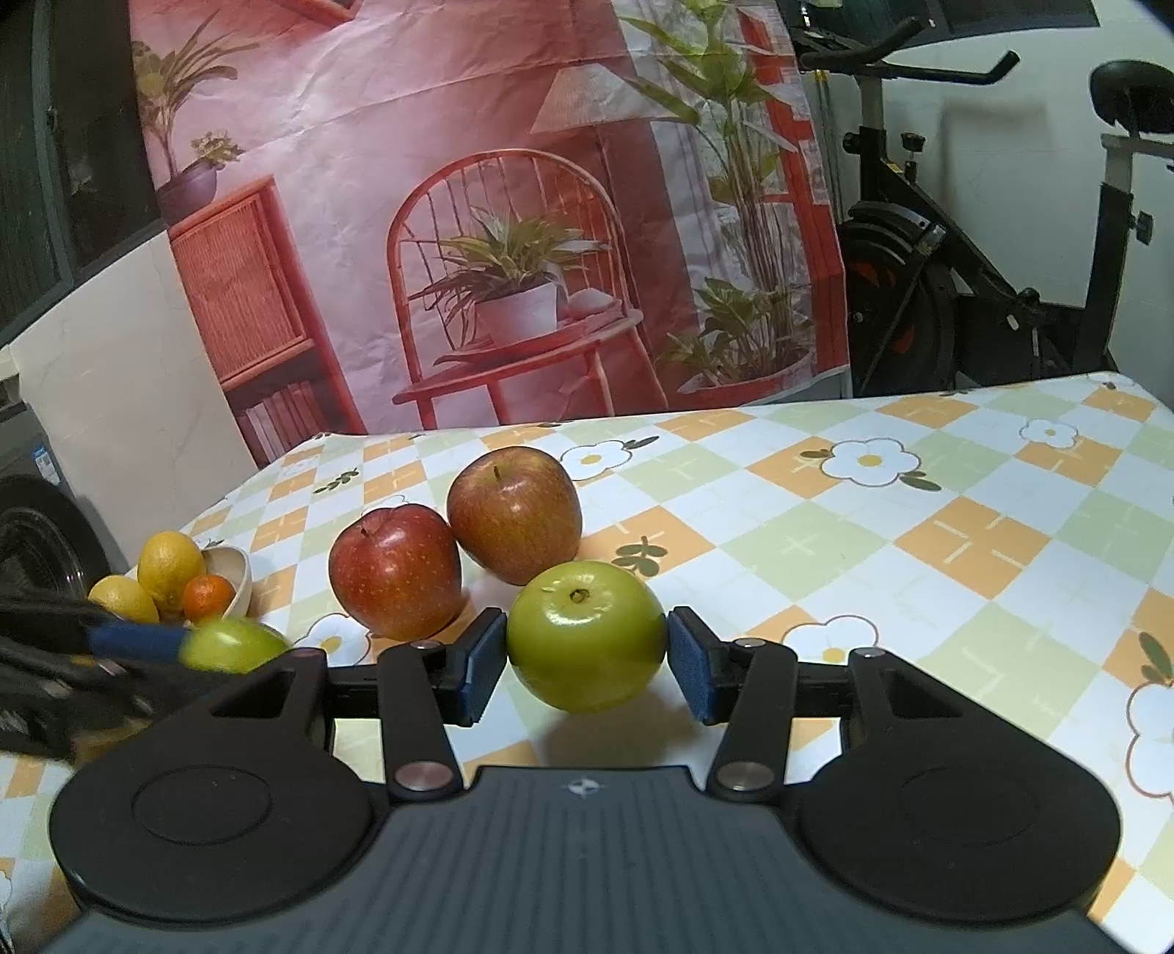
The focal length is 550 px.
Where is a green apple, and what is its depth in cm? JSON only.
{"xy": [585, 630], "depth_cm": 13.1}
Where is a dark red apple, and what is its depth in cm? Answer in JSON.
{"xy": [393, 564], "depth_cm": 20.9}
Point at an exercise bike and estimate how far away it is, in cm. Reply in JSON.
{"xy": [931, 310], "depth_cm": 94.1}
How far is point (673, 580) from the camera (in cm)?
23.1
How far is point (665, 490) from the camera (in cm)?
30.4
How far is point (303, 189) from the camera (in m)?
0.68
